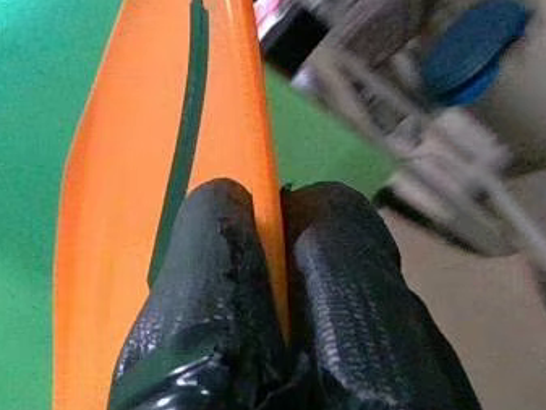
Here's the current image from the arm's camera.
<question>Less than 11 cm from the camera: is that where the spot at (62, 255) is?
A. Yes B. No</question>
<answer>B. No</answer>
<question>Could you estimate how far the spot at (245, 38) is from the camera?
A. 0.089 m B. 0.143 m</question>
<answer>A. 0.089 m</answer>
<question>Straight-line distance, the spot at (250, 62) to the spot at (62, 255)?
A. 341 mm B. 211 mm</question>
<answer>B. 211 mm</answer>
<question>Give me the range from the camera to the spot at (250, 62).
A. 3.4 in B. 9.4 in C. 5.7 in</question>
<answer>A. 3.4 in</answer>
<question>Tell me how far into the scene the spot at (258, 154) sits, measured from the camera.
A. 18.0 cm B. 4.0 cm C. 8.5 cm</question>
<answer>C. 8.5 cm</answer>
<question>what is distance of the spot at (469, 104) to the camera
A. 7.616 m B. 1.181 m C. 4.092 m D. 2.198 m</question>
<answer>B. 1.181 m</answer>
